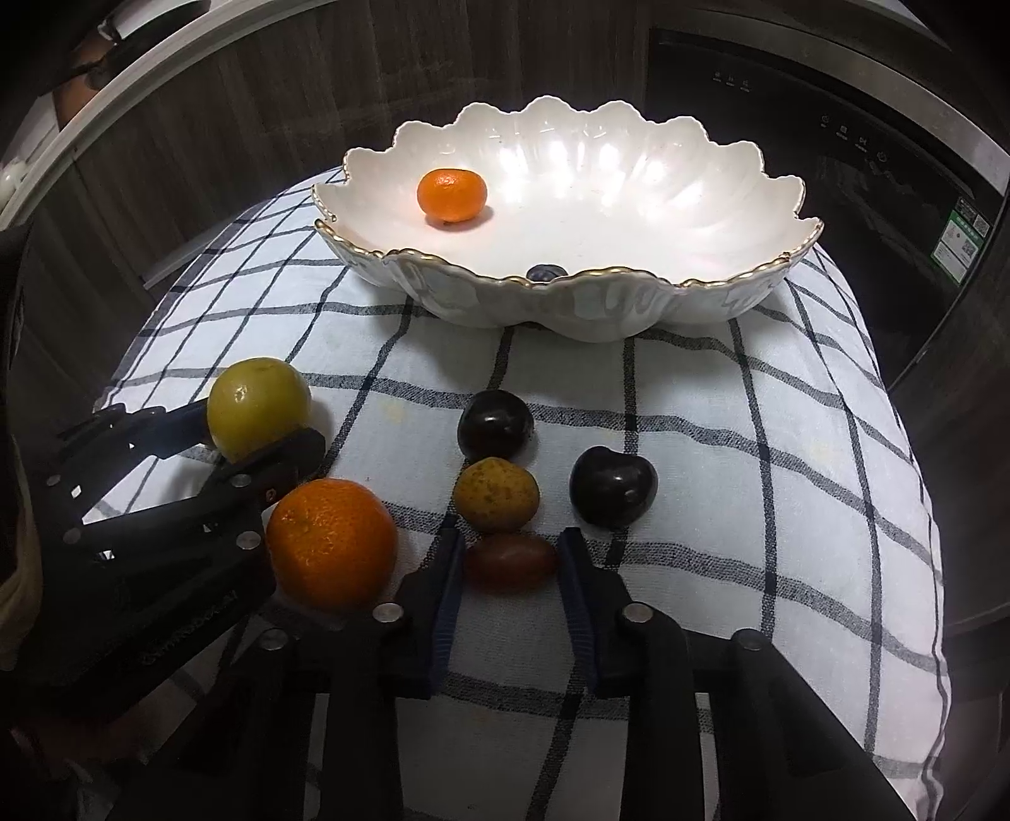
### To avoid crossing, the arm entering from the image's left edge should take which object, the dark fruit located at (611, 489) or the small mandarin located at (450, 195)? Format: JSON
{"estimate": "the small mandarin"}

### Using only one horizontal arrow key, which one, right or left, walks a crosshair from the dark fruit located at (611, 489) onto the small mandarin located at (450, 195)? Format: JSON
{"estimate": "left"}

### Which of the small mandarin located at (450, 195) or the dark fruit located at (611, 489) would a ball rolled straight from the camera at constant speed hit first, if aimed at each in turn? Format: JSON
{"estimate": "the dark fruit"}

